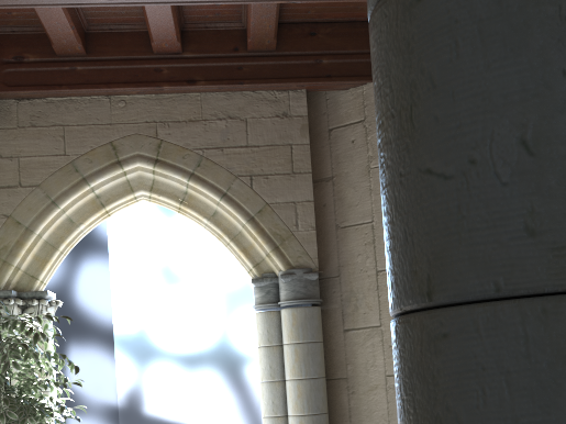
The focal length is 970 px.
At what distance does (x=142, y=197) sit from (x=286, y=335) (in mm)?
1318

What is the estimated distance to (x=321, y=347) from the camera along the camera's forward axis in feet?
20.5

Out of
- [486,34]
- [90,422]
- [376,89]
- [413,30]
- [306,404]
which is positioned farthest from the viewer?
[90,422]

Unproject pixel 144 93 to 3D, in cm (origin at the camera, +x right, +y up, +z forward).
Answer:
(-87, 74, 644)

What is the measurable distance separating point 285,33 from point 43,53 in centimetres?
150

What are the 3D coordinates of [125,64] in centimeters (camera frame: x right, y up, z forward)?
(-97, 90, 636)

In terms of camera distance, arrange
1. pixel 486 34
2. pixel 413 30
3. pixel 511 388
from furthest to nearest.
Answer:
pixel 413 30 > pixel 486 34 > pixel 511 388

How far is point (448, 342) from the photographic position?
64cm

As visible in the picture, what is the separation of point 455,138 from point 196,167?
5793 mm

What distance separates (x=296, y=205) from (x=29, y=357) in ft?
6.59

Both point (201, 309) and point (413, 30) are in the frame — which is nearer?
point (413, 30)

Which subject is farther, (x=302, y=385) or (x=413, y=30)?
(x=302, y=385)

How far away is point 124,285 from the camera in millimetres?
8110

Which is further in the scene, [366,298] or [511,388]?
[366,298]

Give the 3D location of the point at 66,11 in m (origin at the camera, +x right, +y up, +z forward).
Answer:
(-1.18, 1.09, 5.70)

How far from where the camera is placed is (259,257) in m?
6.47

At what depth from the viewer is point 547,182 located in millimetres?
618

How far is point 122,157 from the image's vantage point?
6.40 m

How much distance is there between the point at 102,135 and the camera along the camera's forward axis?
6.42 metres

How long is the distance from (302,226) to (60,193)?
5.02 ft

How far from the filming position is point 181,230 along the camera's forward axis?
8215 mm

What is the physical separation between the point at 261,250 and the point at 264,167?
54 cm

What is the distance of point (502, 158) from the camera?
631mm
